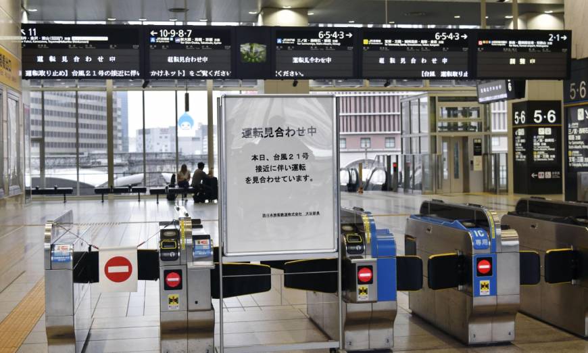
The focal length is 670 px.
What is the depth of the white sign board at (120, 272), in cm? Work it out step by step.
Edges: (118, 247), (118, 292)
Real size: about 29.6 cm
Size in the image = 292 - 247 = 45 px
Distance = focal length * real size / size in the image = 670 * 29.6 / 45 = 440.7 cm
